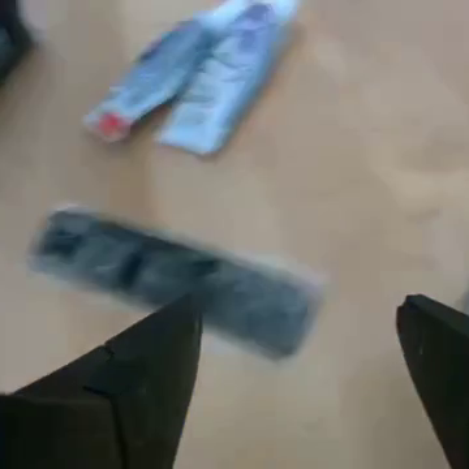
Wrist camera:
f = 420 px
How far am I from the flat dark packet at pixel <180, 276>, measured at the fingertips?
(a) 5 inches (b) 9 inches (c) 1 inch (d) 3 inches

d

